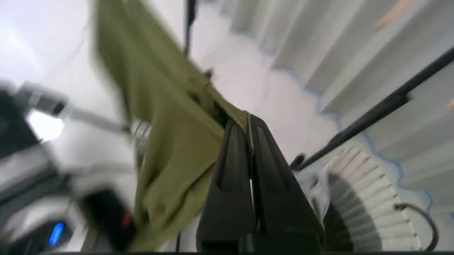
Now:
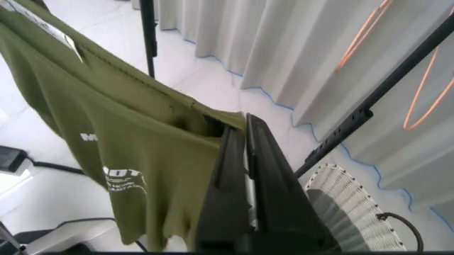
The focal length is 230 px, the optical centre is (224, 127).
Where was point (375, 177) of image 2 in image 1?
[396, 174]
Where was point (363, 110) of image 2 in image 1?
[400, 94]
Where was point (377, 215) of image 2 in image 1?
[394, 205]
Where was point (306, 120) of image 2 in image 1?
[334, 107]
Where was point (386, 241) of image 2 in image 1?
[399, 232]
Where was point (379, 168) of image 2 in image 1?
[402, 165]
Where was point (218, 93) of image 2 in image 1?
[248, 70]
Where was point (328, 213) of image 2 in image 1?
[343, 199]
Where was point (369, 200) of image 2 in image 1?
[390, 189]
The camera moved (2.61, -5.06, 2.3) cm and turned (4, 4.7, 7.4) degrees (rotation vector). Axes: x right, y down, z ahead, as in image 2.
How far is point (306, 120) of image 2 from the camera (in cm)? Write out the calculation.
In image 1: (334, 107)
Lens distortion: small
With the camera's turn undone = (334, 107) rotated by (-4, -4.7, -7.4) degrees = (309, 111)
Parallax in y = 111 - 120 = -9 px, too small to triangulate
Estimated depth: about 139.2 cm
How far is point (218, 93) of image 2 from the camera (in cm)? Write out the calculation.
In image 1: (248, 70)
Lens distortion: small
With the camera's turn undone = (248, 70) rotated by (-4, -4.7, -7.4) degrees = (223, 86)
Parallax in y = 86 - 93 = -7 px, too small to triangulate
Estimated depth: about 150.4 cm
